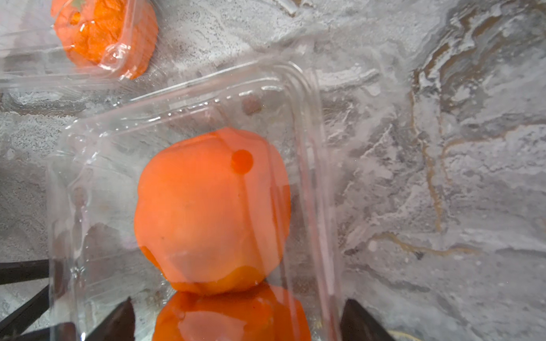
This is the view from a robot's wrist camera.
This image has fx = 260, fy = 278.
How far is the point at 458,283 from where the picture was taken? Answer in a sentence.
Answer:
That's 144 millimetres.
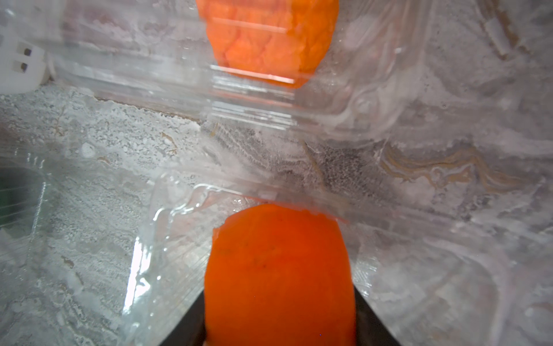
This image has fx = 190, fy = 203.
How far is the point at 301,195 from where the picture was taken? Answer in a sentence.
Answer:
That's 125 millimetres.
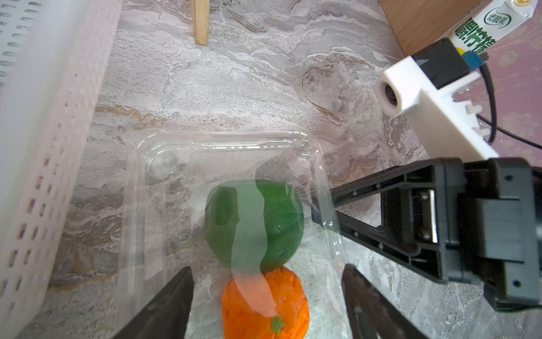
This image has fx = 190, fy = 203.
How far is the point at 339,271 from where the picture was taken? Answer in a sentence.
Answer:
That's 190 millimetres.
